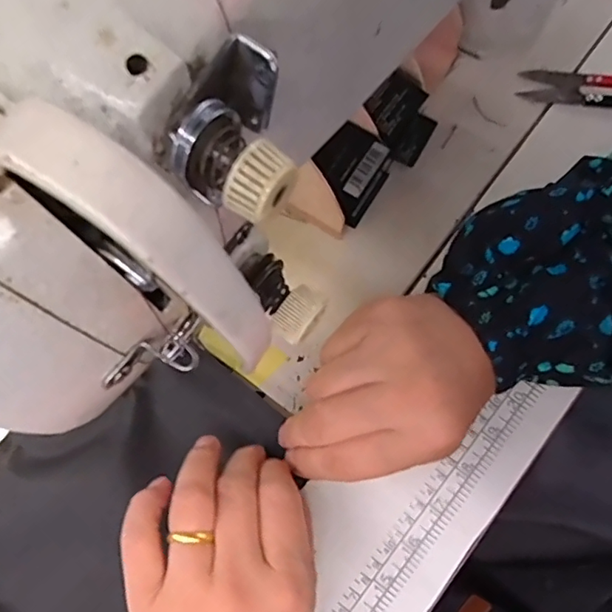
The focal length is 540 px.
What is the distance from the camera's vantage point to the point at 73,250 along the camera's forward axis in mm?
112

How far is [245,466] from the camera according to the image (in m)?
0.244

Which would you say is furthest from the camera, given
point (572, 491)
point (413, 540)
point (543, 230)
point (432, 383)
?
point (572, 491)

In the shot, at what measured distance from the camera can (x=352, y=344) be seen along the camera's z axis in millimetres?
240

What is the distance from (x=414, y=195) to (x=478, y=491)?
177 millimetres

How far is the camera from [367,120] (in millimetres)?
305

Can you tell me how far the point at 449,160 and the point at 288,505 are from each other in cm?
23.2

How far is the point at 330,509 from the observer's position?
0.289m

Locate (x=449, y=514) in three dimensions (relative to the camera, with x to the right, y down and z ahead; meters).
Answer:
(0.080, 0.116, 0.287)

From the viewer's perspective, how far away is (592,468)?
0.439 m

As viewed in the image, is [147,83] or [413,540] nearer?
[147,83]

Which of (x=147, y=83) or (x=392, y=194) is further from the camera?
(x=392, y=194)

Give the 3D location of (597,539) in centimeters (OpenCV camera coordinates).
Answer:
(22.3, 18.0, 39.6)

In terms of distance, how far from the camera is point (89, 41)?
0.338 ft

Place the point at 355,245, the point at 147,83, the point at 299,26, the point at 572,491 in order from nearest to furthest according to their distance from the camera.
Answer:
the point at 147,83 < the point at 299,26 < the point at 355,245 < the point at 572,491

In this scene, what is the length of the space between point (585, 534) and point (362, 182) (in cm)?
32.1

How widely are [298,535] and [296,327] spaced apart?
99 mm

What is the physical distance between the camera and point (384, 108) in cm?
31.4

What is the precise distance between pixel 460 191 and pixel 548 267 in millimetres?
94

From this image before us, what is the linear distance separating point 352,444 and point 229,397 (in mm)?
90

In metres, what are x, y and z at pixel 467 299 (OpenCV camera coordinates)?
(0.077, -0.002, 0.259)

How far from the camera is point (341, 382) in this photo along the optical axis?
0.774 ft

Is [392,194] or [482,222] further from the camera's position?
[392,194]
